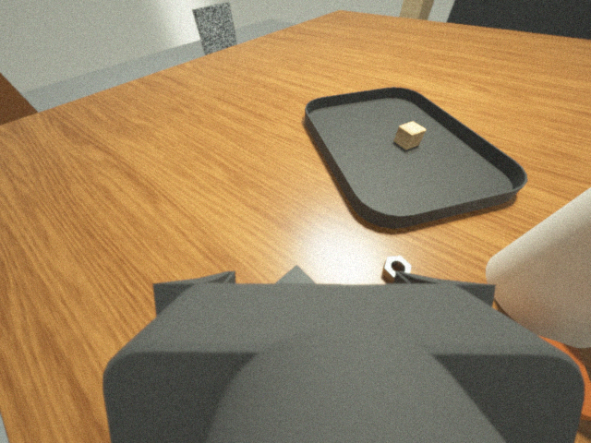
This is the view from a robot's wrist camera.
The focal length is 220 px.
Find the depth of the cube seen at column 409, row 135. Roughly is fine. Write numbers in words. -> two hundred seventy-nine millimetres
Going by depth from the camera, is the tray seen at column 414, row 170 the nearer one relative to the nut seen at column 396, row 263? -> no
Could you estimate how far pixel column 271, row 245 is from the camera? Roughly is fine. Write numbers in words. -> two hundred twelve millimetres
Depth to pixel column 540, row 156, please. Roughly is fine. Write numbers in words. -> two hundred eighty-three millimetres
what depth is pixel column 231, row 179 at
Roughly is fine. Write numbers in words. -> two hundred seventy-two millimetres
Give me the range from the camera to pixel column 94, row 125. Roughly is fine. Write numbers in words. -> three hundred sixty millimetres
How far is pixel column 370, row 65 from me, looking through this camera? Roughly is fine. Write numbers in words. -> four hundred ninety-three millimetres
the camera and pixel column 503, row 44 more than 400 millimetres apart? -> yes
